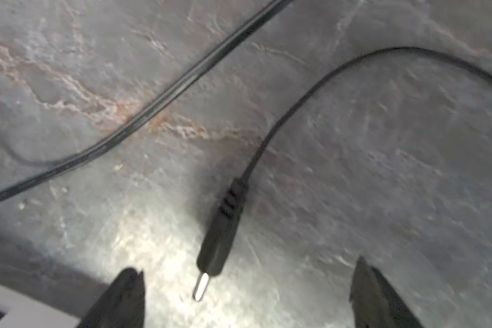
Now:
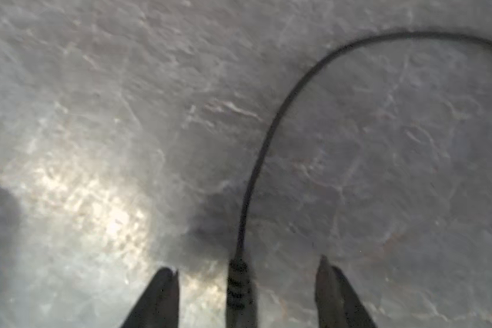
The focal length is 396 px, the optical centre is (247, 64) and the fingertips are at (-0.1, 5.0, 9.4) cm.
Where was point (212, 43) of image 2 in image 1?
[328, 205]
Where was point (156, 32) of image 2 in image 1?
[281, 191]
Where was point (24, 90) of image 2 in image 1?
[169, 227]
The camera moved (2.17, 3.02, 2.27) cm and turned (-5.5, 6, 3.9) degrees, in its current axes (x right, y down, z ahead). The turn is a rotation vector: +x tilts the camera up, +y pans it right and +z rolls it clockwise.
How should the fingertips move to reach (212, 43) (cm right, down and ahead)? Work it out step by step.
Same point in image 1: (328, 205)
Lens distortion: small, but non-square pixels can throw off triangulation
Depth ≈ 9.6 cm
Right of the camera = (x - centre x) * depth / focal length = (212 - 247) * 9.6 / 396 = -0.8 cm
Down from the camera = (y - centre y) * depth / focal length = (43 - 64) * 9.6 / 396 = -0.5 cm
Offset = (right, down, depth) - fingertips = (-0.8, -0.5, 9.6) - (-0.1, 5.0, 9.4) = (-0.7, -5.5, 0.2) cm
If I closed now, would that point be between the fingertips? no
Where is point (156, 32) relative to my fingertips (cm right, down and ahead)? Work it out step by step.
Same point in image 1: (281, 191)
Lens distortion: small, but non-square pixels can throw off triangulation
Depth ≈ 9.6 cm
Right of the camera = (x - centre x) * depth / focal length = (156 - 247) * 9.6 / 396 = -2.2 cm
Down from the camera = (y - centre y) * depth / focal length = (32 - 64) * 9.6 / 396 = -0.8 cm
Offset = (right, down, depth) - fingertips = (-2.2, -0.8, 9.6) - (-0.1, 5.0, 9.4) = (-2.1, -5.8, 0.2) cm
If I closed now, would that point be between the fingertips? no
